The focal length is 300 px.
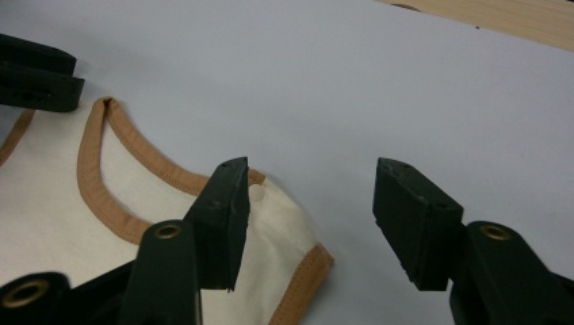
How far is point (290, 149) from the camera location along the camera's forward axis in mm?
174

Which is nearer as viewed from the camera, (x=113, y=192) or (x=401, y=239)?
(x=401, y=239)

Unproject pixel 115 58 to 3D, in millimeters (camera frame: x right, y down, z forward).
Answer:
(-125, -76, 214)

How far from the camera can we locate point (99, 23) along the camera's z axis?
0.763 ft

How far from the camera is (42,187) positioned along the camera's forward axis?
0.17m

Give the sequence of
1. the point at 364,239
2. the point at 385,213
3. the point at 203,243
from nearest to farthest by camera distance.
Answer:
the point at 203,243 < the point at 385,213 < the point at 364,239

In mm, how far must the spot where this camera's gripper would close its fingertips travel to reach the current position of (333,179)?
55

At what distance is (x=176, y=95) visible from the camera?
0.20m

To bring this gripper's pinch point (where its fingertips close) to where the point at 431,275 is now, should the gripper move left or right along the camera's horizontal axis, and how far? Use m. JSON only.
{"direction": "right", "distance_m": 0.027}

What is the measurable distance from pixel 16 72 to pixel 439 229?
0.705 feet

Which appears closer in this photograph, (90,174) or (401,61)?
(90,174)

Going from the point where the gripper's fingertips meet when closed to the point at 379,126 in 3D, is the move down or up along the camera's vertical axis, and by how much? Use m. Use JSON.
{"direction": "up", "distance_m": 0.028}

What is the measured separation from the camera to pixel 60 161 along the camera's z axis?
177mm

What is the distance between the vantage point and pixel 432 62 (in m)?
0.20

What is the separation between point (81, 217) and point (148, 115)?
0.232 feet

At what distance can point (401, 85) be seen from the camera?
7.50 inches

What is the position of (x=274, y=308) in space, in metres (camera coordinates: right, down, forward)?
(-0.006, 0.068, 0.137)

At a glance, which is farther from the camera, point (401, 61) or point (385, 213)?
point (401, 61)

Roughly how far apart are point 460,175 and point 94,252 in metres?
0.20

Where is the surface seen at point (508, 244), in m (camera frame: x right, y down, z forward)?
(0.047, 0.018, 0.062)

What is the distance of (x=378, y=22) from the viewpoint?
0.712ft

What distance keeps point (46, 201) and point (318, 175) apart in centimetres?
15.5

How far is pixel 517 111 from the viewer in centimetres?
17.8

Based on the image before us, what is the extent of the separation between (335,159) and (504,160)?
0.10 m

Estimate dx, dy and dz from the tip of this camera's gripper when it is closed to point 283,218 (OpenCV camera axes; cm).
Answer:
(-1.0, 2.3, 4.3)

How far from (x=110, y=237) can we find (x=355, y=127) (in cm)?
15.0

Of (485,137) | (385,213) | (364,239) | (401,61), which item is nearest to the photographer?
(385,213)
